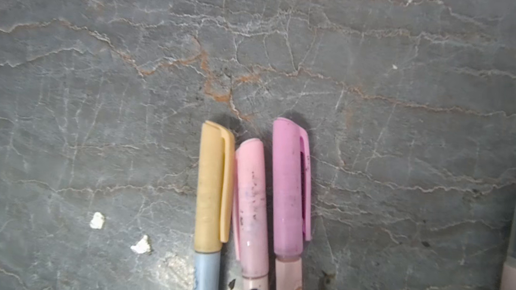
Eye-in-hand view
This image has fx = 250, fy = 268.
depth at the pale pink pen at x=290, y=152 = 11 cm
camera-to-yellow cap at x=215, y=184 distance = 12 cm
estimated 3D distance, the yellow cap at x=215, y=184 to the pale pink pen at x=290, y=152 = 4 cm
